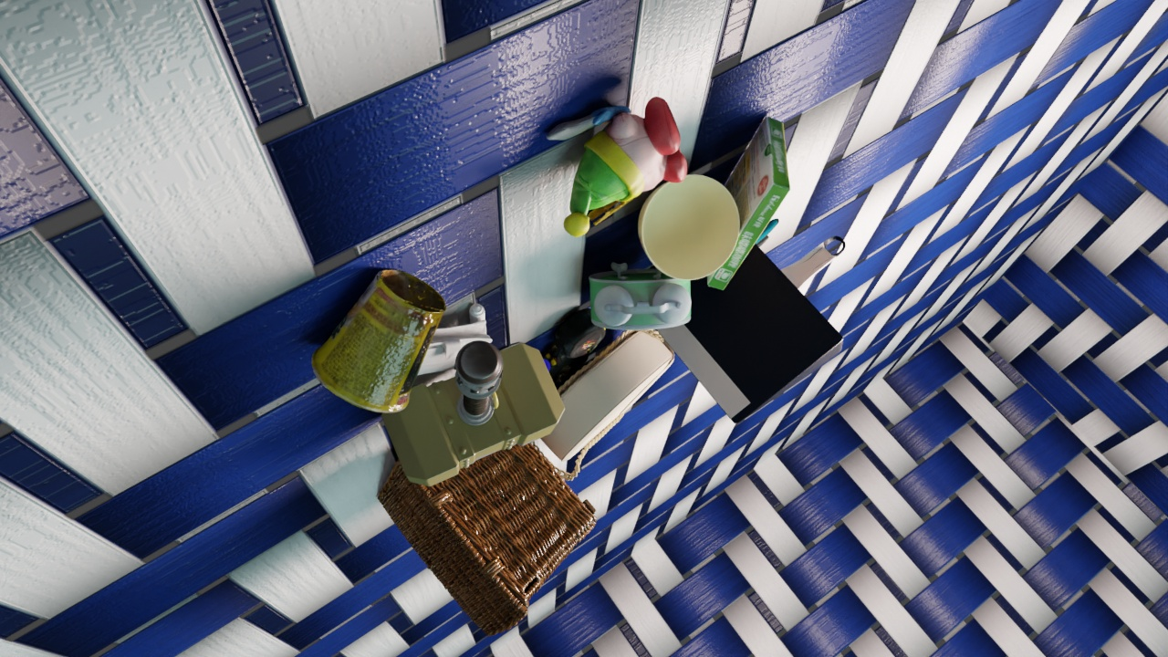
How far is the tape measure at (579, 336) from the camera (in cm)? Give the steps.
Edge pixels: (558, 360), (599, 327)
Real size ≈ 6.9 cm
Size in the image = sqrt((599 - 558)^2 + (360 - 327)^2) = 53 px
Focal length ≈ 840 px
Depth = focal length * real size / size in the image = 840 * 6.9 / 53 = 109.4 cm
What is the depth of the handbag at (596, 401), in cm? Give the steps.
Edge pixels: (541, 451), (660, 337)
Real size ≈ 23.7 cm
Size in the image = sqrt((660 - 541)^2 + (451 - 337)^2) = 165 px
Depth = focal length * real size / size in the image = 840 * 23.7 / 165 = 120.7 cm
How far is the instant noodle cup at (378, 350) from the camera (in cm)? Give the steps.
Edge pixels: (407, 272), (352, 405)
Real size ≈ 13.2 cm
Size in the image = sqrt((407 - 352)^2 + (405 - 272)^2) = 144 px
Depth = focal length * real size / size in the image = 840 * 13.2 / 144 = 77.0 cm
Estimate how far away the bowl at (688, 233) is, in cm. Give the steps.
Edge pixels: (690, 174), (690, 280)
Real size ≈ 12.3 cm
Size in the image = 280 - 174 = 106 px
Depth = focal length * real size / size in the image = 840 * 12.3 / 106 = 97.5 cm
